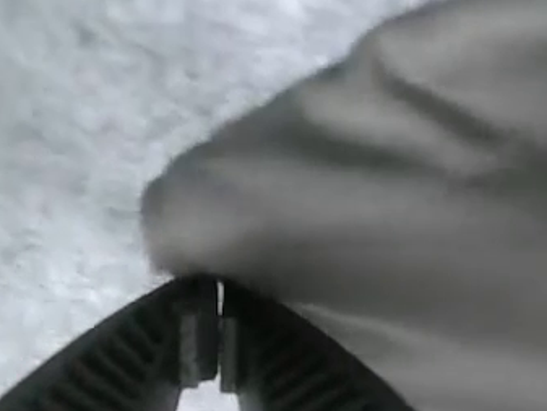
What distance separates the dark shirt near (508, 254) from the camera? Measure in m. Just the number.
0.120
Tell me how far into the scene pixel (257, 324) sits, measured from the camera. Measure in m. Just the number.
0.119
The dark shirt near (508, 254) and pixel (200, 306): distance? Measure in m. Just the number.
0.051
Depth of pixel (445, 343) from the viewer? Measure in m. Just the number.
0.135
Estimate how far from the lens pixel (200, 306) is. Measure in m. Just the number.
0.122
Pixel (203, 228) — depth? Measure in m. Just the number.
0.125
